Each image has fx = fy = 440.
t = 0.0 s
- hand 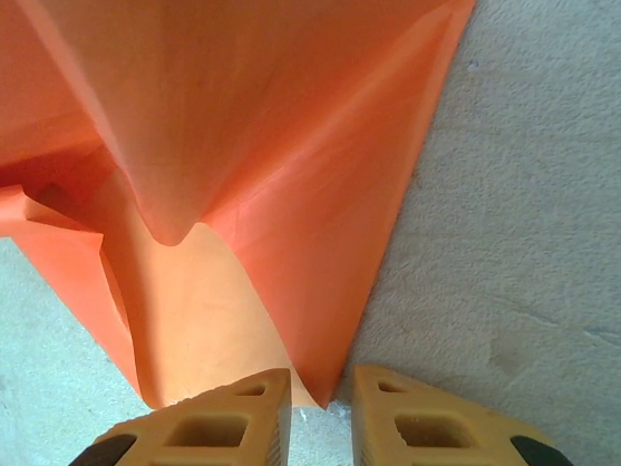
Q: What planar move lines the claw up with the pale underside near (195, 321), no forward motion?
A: 33mm left / 1mm up
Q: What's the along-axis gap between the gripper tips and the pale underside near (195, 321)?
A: ~20mm
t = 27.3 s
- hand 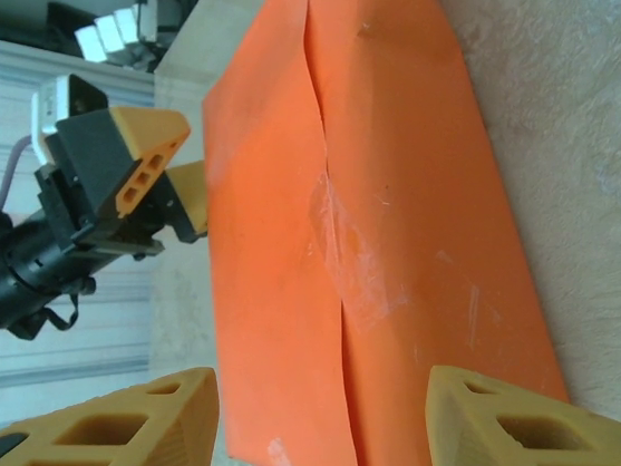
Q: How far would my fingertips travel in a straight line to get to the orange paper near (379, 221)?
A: ~64mm
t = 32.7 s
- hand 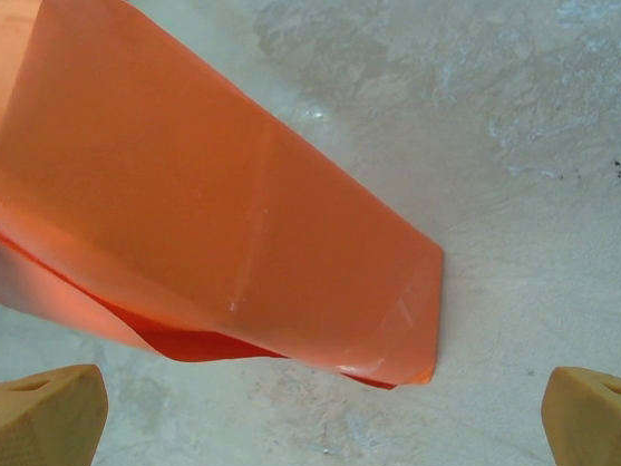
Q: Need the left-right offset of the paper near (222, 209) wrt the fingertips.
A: 28mm left
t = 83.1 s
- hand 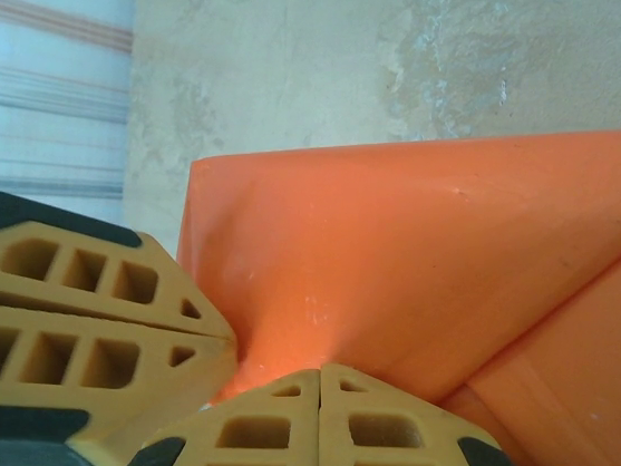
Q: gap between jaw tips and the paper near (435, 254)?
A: ~39mm
